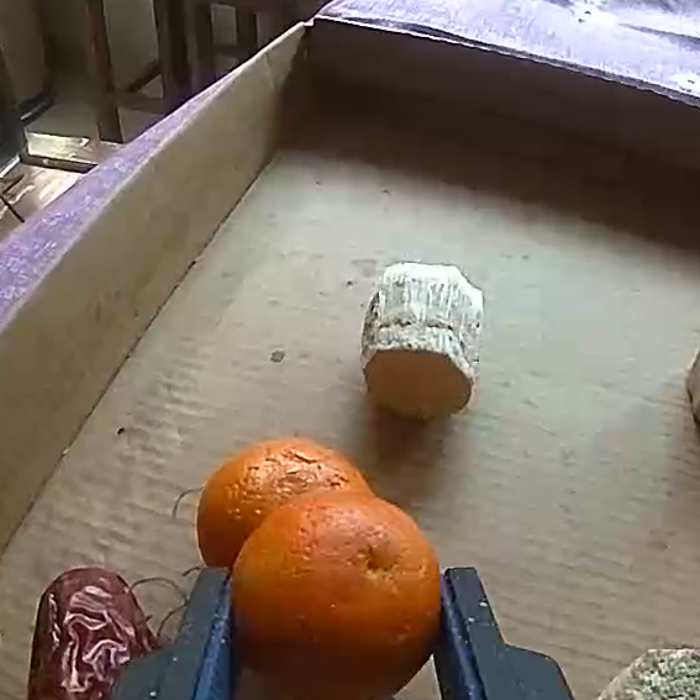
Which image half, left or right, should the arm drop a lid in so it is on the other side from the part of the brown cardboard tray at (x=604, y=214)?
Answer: left
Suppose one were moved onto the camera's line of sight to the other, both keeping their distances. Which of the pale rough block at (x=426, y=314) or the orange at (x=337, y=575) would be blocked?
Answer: the pale rough block
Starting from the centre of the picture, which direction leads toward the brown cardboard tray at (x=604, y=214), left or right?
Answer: right
